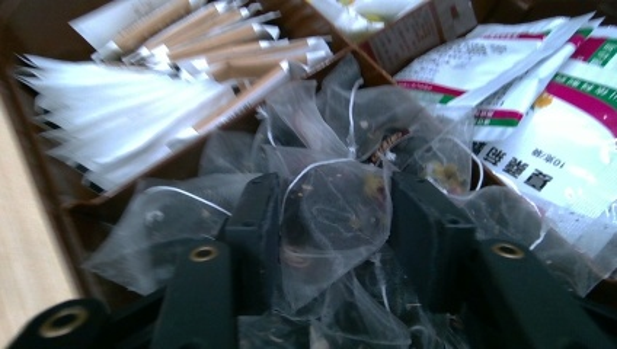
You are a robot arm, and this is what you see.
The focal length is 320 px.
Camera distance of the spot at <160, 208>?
Approximately 10.9 centimetres
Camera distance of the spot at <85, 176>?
Approximately 11.7 centimetres
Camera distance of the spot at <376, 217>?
Approximately 8.9 centimetres
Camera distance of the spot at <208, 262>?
Approximately 6.5 centimetres
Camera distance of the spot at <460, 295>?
Approximately 7.2 centimetres
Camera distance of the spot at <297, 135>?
Approximately 11.6 centimetres
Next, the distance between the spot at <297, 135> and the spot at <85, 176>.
Approximately 8.0 centimetres
